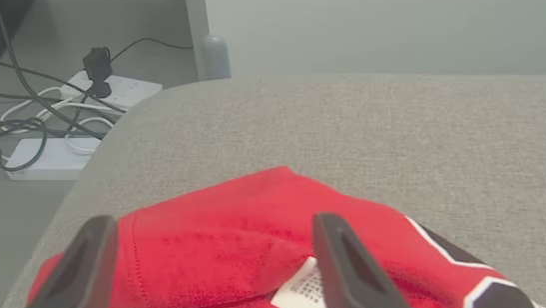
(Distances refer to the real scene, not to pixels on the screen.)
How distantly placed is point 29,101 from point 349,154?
0.89m

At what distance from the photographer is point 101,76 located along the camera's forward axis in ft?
3.24

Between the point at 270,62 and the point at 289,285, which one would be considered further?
the point at 270,62

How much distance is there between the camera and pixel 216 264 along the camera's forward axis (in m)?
0.19

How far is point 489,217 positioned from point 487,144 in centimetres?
6.3

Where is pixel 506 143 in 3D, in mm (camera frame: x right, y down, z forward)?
(145, -6, 327)

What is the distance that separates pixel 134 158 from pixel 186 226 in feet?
0.52

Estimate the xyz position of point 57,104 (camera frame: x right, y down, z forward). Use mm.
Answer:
(-441, -101, 979)

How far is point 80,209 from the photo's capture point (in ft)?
1.05

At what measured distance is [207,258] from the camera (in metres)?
0.20

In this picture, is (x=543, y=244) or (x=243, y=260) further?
(x=543, y=244)

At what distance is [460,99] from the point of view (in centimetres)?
36.8

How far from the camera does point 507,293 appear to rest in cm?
17.6

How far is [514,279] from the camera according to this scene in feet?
0.82

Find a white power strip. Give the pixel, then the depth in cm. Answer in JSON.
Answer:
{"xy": [50, 159], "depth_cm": 86.3}

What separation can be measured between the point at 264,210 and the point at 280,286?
3.6cm

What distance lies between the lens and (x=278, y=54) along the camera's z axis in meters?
0.71

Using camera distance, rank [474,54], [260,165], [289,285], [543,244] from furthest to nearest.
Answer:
[474,54]
[260,165]
[543,244]
[289,285]
